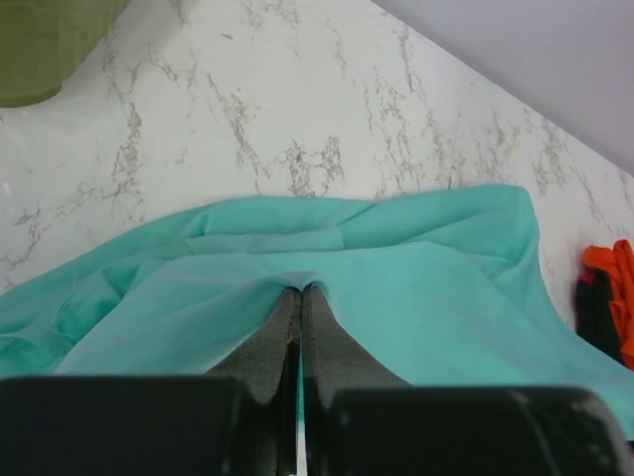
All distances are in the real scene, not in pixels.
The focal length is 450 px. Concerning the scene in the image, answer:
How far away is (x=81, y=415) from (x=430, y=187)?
51.2 cm

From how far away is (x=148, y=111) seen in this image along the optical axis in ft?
1.291

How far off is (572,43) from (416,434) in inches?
26.17

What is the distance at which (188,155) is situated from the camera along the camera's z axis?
0.399 metres

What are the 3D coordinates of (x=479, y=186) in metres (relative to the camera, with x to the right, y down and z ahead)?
(0.190, -0.060, 0.529)

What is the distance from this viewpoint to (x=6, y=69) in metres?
0.293

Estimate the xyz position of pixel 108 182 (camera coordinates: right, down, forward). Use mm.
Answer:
(-170, -45, 360)

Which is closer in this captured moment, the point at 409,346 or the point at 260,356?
the point at 260,356

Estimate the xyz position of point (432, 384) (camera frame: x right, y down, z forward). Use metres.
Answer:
(0.104, 0.132, 0.402)

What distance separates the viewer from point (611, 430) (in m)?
0.032

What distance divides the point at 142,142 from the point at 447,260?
30.8 cm

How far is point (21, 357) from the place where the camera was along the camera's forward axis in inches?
10.37

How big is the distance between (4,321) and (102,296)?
0.058m

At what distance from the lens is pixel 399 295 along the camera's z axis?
418 millimetres

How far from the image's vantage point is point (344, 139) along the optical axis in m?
0.483

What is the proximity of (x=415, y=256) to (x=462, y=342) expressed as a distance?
93 millimetres

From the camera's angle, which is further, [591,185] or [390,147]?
[591,185]

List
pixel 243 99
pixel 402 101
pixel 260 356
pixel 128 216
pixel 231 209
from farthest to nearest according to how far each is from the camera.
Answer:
pixel 402 101
pixel 243 99
pixel 231 209
pixel 128 216
pixel 260 356

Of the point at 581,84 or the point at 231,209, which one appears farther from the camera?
the point at 581,84

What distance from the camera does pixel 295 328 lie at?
106 millimetres

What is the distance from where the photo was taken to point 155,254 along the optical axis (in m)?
0.332

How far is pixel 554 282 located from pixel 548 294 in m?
0.054

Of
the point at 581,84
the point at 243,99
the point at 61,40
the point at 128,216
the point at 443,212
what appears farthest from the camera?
the point at 581,84
